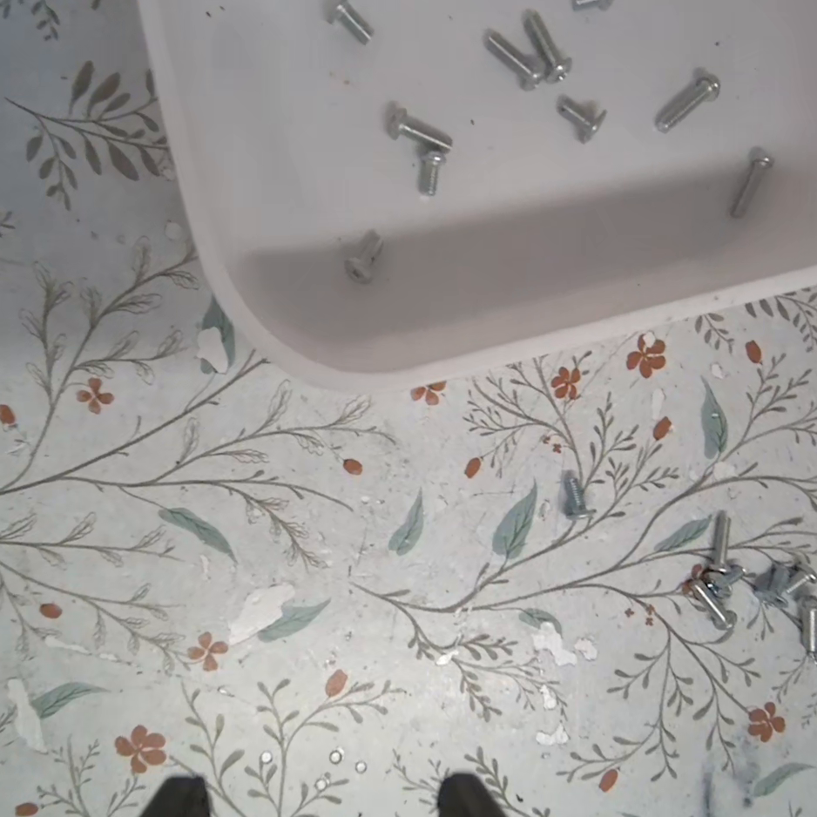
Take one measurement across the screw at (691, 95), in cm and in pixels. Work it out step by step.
Physical span ≈ 2.9 cm
Endpoints: (655, 122), (717, 78)
Apparent span = √((717 - 655)² + (122 - 78)²) = 76 px
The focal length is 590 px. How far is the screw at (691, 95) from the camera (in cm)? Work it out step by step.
Distance from the camera = focal length · physical span / apparent span = 590 · 2.9 / 76 = 22.5 cm
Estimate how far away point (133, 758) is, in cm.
23.7
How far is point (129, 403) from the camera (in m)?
0.224
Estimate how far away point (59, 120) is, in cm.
21.1
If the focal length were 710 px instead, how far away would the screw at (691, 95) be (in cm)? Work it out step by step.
Distance from the camera = focal length · physical span / apparent span = 710 · 2.9 / 76 = 27.1 cm
